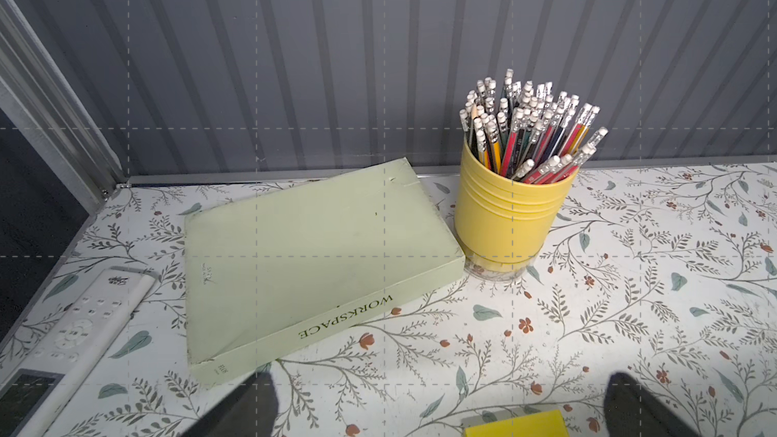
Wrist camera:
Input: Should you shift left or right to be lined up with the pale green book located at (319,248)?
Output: Hmm, left.
